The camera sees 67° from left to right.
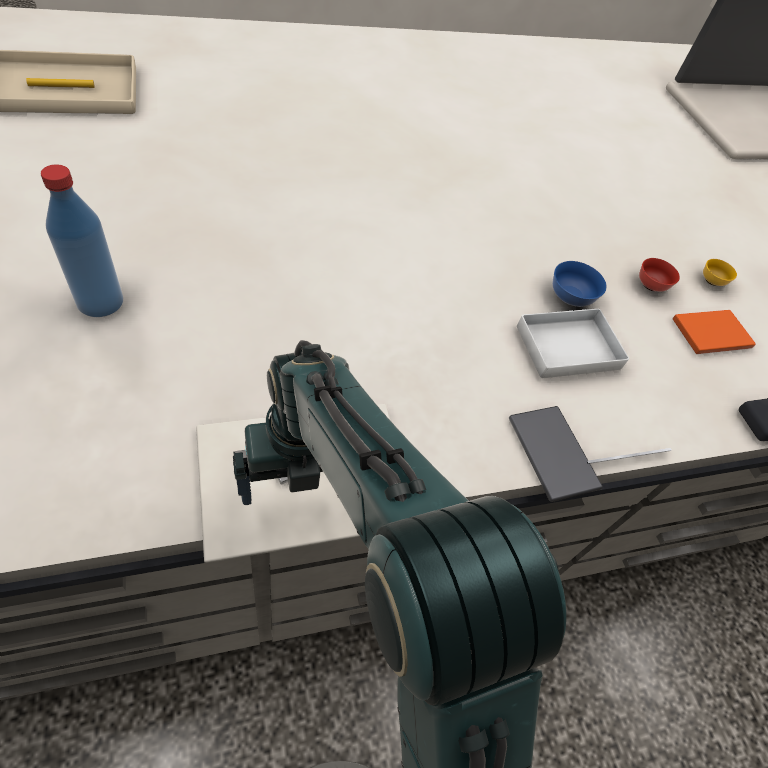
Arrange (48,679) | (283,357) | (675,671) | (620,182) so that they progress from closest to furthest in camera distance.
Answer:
(283,357)
(48,679)
(620,182)
(675,671)

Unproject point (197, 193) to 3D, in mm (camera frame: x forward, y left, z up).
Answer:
(1124, 362, 370)

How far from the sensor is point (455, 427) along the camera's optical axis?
35.08 inches

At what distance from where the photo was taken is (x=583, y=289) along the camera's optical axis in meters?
1.11

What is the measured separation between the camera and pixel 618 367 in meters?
1.00

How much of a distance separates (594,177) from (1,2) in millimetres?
3582

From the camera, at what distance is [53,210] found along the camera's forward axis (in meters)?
0.77

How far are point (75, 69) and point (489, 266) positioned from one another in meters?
1.04

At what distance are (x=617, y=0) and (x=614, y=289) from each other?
118.81 inches

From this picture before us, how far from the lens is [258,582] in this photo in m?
1.07

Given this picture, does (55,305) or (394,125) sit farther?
(394,125)

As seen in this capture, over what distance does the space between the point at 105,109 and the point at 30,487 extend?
87.0 centimetres

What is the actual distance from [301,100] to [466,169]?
43.2 centimetres

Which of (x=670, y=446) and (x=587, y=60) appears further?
(x=587, y=60)

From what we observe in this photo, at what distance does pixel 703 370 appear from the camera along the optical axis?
104.3 cm

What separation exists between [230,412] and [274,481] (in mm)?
134

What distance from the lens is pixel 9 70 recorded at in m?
1.27

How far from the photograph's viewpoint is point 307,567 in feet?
3.28

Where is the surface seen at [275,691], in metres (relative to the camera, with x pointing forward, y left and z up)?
(1.439, 0.270, -0.764)

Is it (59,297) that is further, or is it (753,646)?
(753,646)

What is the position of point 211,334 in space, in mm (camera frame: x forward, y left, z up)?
(927, 276, 79)

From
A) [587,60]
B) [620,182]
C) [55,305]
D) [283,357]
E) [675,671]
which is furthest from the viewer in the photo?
[587,60]

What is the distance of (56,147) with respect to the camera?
3.750 feet
